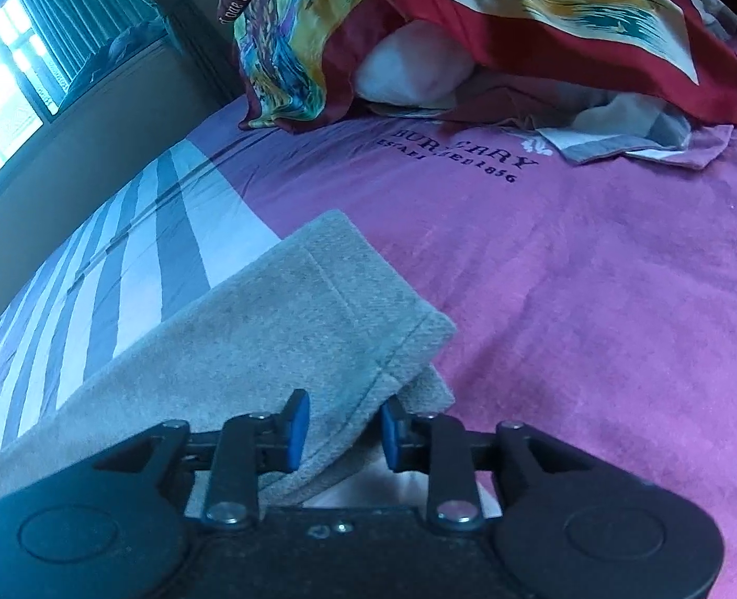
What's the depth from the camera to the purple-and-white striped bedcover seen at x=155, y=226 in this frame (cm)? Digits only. 47.1
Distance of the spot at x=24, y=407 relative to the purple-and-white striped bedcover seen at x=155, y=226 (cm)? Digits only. 29.8
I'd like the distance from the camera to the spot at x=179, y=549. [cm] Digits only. 4.3
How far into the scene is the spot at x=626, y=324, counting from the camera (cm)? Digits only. 13.4
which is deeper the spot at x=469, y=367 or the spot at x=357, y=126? spot at x=357, y=126
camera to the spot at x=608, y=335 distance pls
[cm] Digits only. 13.5
